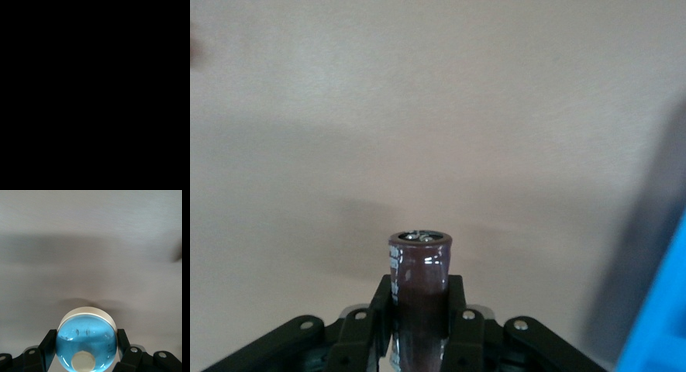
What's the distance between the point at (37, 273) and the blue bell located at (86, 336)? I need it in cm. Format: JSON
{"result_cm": 9.5}
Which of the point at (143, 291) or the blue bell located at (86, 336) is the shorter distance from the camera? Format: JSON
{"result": "blue bell located at (86, 336)"}
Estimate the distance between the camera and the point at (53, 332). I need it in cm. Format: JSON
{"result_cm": 14.8}
